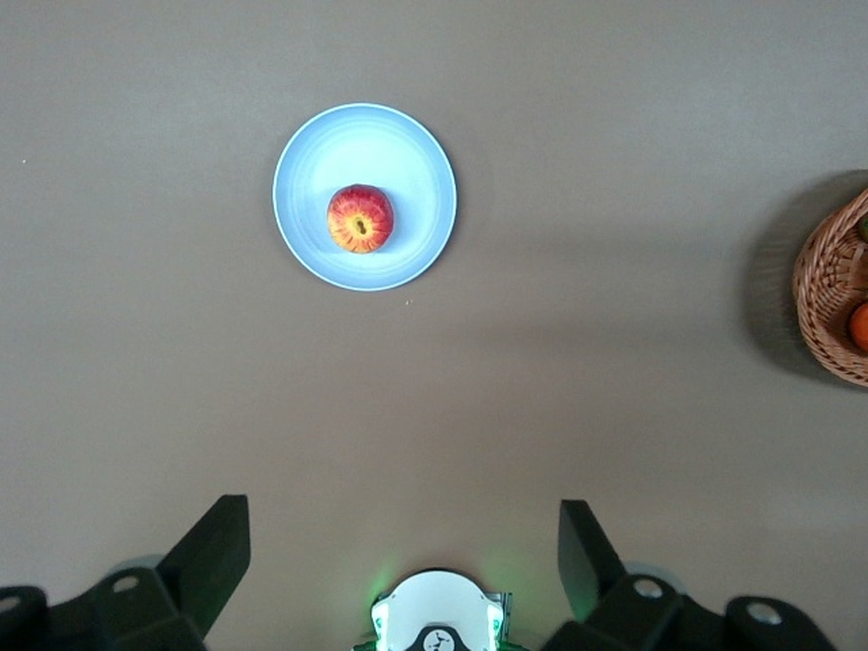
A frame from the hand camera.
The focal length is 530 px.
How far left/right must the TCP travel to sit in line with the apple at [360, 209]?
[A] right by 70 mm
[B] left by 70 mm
B
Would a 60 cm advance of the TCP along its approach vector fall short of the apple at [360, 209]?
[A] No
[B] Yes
A
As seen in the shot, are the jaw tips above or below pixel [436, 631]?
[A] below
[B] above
B
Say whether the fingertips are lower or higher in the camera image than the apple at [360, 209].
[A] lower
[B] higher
A
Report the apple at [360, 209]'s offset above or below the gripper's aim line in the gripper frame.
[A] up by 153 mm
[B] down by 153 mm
A
